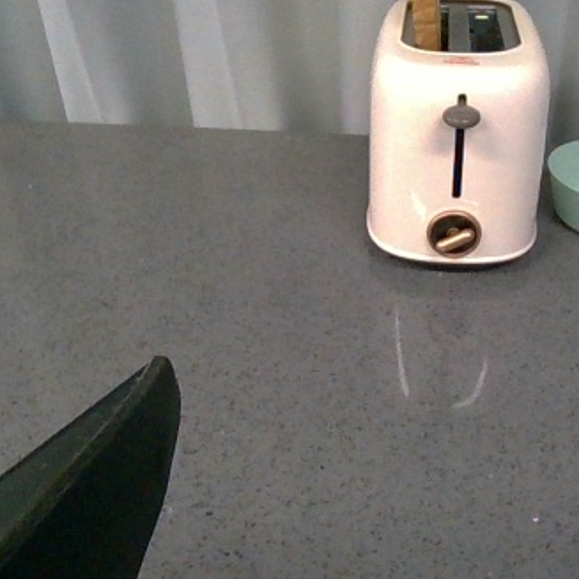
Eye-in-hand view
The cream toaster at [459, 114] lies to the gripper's right.
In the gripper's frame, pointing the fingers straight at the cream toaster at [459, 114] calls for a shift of 3.6 centimeters to the right and 8.8 centimeters down.
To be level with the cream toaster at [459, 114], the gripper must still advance 35.4 centimeters.
